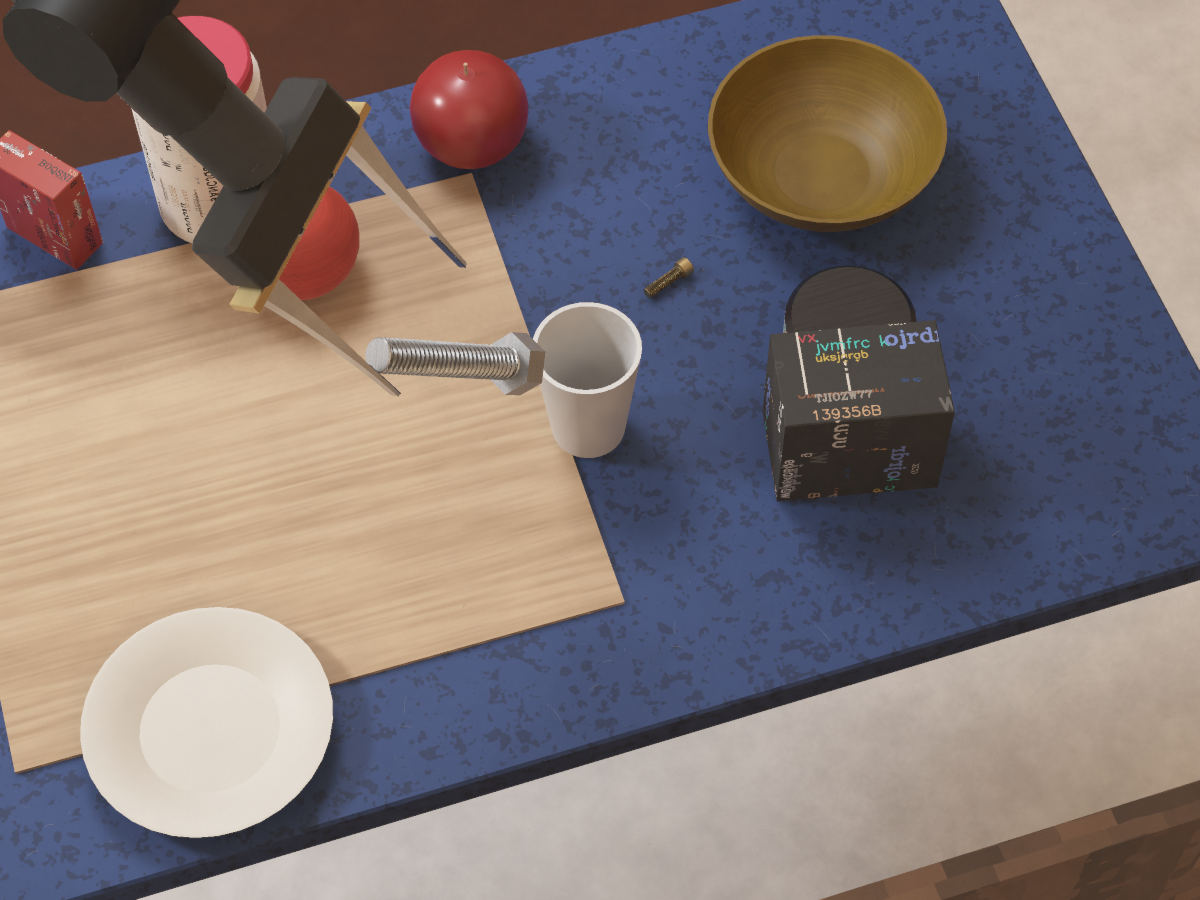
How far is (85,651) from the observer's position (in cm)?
145.6

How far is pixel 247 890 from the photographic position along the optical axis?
2355mm

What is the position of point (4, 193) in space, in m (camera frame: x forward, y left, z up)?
(1.582, 0.394, 0.170)

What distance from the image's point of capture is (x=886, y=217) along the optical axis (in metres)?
1.578

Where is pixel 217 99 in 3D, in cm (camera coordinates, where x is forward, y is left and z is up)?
(114.8, 18.4, 16.8)

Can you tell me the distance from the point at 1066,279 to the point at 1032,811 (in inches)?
36.77

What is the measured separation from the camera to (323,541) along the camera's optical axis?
1.495 metres

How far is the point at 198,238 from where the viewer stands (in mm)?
1192

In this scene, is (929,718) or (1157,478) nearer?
(1157,478)

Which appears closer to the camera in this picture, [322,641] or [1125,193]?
[322,641]

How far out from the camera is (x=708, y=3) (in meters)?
2.233

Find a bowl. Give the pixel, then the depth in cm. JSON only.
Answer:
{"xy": [827, 132], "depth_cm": 165.8}

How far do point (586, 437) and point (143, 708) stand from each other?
0.318 m

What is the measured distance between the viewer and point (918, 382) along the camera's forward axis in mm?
1448

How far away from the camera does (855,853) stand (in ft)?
7.778

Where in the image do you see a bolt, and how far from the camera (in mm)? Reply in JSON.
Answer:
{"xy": [463, 360], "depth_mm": 1322}

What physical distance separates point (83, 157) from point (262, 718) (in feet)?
2.843

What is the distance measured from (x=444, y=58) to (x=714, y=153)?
19.4 cm

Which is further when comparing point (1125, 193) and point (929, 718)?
point (1125, 193)
